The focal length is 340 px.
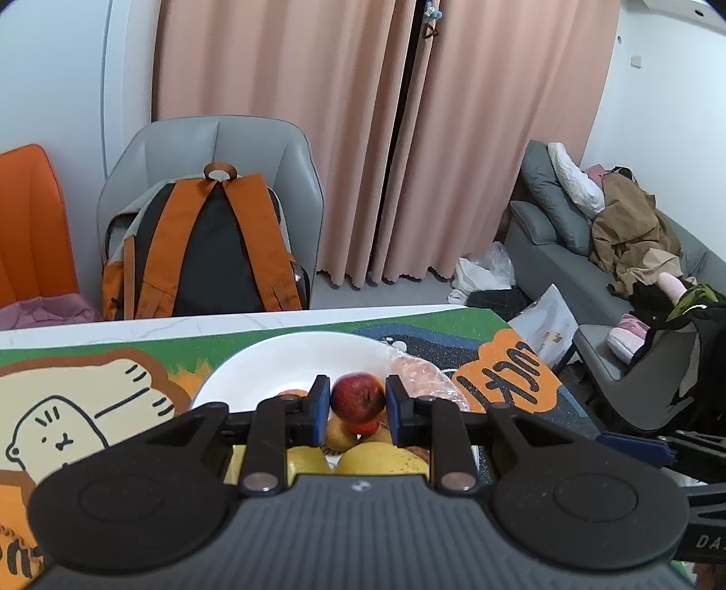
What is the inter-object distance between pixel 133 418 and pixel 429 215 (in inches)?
63.30

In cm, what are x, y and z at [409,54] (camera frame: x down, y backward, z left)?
(-103.0, -111.4, -20.7)

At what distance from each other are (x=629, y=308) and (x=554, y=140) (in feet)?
3.711

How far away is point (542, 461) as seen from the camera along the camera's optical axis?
2.37 inches

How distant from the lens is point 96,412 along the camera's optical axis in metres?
0.216

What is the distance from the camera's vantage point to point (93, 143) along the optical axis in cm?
58.0

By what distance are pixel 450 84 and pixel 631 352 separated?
127.1 centimetres

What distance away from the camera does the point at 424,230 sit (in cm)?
169.1

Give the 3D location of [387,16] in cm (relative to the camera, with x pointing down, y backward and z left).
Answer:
(-110.6, -95.3, -11.1)

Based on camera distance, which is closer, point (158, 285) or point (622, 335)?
point (158, 285)

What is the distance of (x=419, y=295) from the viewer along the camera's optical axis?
178.9 cm

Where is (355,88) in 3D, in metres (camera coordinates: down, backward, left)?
(-0.861, -1.166, 0.013)

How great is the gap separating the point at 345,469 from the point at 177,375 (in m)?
0.183

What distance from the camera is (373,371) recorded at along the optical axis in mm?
285

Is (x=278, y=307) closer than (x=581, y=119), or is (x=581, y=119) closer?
(x=278, y=307)

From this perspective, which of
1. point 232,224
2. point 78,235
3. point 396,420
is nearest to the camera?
point 396,420

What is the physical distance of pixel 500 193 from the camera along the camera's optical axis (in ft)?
5.720

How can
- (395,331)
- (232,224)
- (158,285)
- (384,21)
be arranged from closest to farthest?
1. (395,331)
2. (158,285)
3. (232,224)
4. (384,21)

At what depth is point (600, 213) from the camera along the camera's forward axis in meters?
1.518

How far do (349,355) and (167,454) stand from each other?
0.233 metres

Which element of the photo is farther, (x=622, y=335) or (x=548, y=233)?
(x=548, y=233)

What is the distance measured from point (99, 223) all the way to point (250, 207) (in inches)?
12.76

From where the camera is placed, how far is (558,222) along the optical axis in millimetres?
1643
